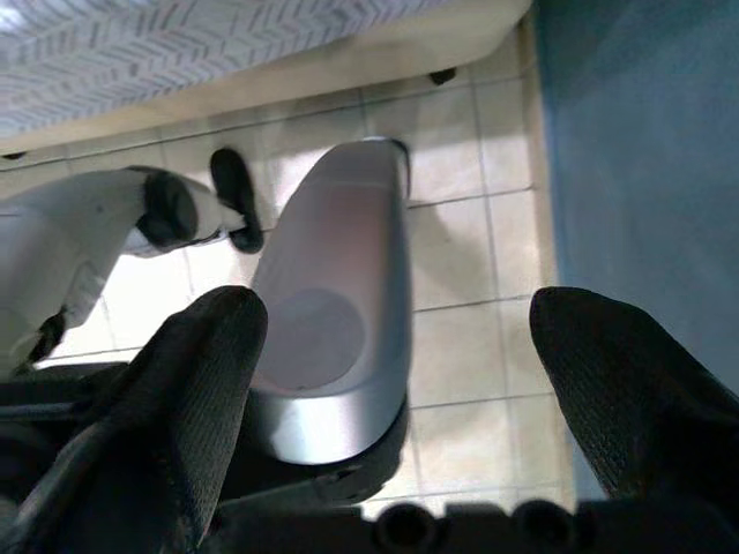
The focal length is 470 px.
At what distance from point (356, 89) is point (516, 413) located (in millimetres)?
595

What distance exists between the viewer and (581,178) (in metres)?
0.59

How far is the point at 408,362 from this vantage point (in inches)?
7.60

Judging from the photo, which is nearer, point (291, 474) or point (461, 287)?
point (291, 474)

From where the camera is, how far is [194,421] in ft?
0.22

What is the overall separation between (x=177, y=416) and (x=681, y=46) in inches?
18.44

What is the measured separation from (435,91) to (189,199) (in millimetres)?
409

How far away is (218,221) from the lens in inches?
21.15

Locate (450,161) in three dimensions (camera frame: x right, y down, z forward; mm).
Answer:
(125, -169, 712)

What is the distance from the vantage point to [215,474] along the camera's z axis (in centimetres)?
7.7

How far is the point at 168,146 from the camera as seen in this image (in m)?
0.73

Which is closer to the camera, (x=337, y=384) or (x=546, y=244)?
(x=337, y=384)

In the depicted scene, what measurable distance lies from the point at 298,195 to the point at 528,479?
76.8 cm

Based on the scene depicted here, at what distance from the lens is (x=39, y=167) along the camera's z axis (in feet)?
2.51

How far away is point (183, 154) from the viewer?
0.73m

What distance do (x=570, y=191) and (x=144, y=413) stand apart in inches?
25.44

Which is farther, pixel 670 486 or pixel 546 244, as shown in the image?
pixel 546 244

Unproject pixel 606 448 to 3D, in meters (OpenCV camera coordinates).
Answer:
(0.038, 0.029, 0.075)

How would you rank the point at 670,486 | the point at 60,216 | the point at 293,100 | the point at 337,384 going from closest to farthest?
the point at 670,486 → the point at 337,384 → the point at 60,216 → the point at 293,100

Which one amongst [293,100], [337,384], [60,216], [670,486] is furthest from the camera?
[293,100]

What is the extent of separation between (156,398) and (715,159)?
0.43 metres

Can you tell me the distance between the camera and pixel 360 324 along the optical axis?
0.18 meters

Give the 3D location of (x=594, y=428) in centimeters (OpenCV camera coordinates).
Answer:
(3.8, 2.7, 7.9)
